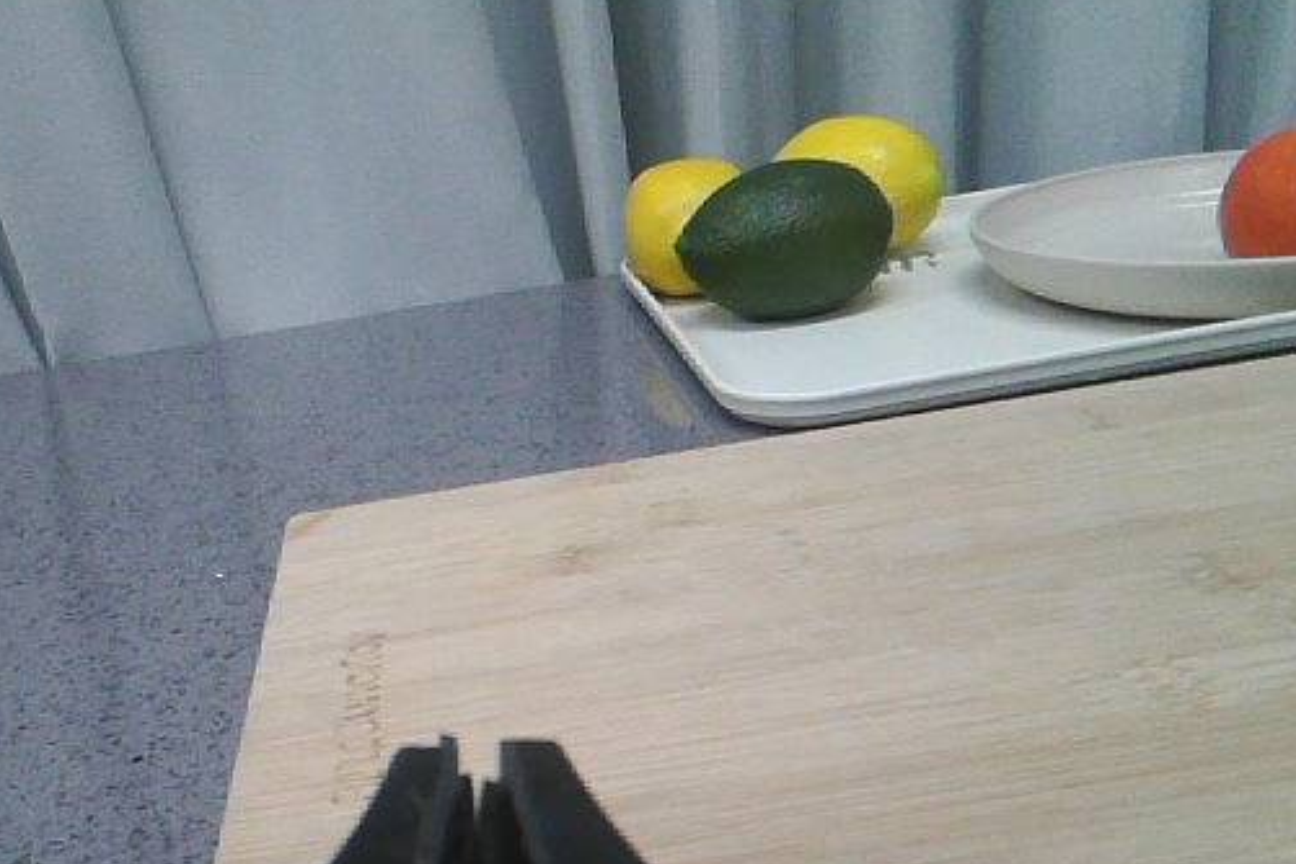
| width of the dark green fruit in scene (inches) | 3.1 |
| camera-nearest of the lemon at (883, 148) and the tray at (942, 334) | tray |
